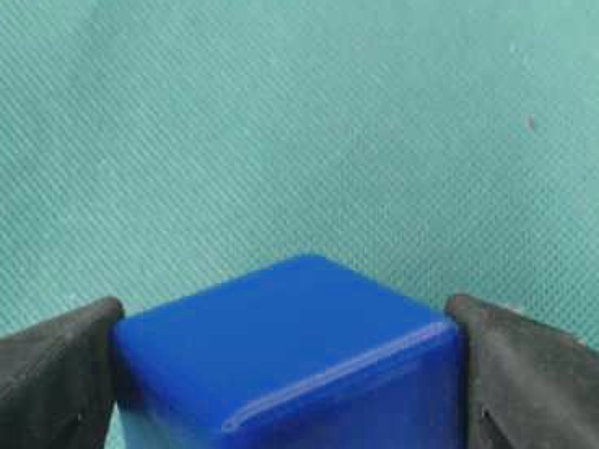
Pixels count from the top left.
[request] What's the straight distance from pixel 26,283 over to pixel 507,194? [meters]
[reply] I'd say 0.10 meters.
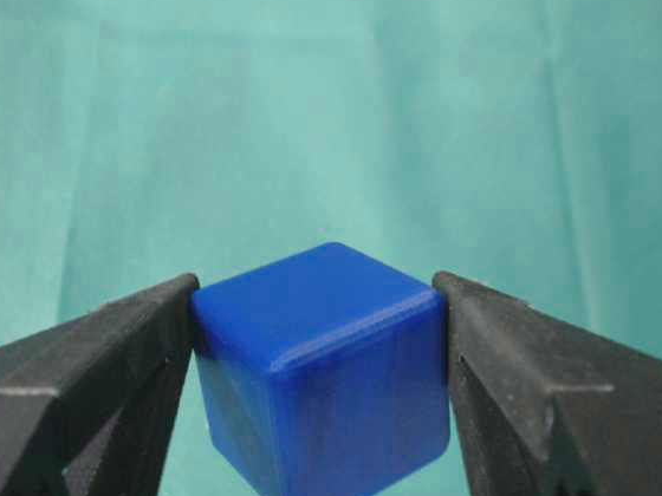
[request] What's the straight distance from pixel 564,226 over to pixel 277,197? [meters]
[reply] I'd say 0.15 meters.
